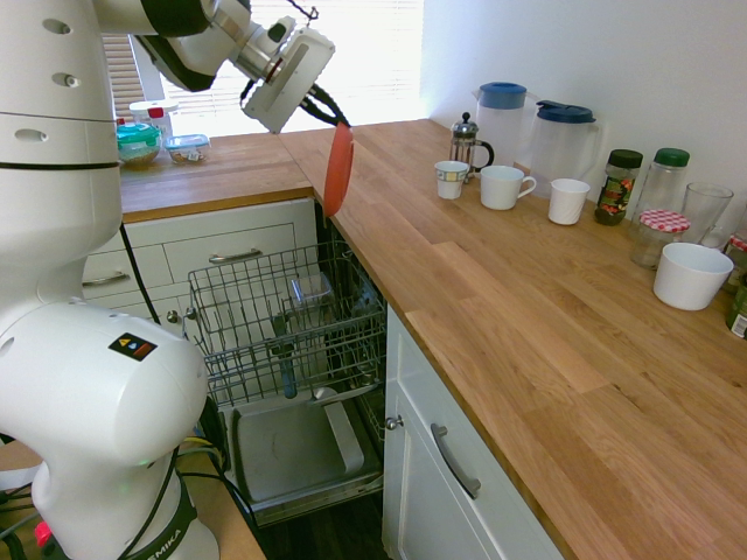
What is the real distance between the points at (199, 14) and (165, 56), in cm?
30.2
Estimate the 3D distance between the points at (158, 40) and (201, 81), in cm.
14.8
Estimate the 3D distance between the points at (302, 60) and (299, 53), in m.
0.013
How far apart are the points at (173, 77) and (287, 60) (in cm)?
21.4
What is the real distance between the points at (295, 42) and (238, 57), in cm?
10.3
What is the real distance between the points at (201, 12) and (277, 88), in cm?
49.8
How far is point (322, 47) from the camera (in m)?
0.810
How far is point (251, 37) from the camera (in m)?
0.794
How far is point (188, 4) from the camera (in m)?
0.359
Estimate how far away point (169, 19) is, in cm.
36.6
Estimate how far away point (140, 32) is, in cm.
38.5
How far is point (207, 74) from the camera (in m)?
0.730
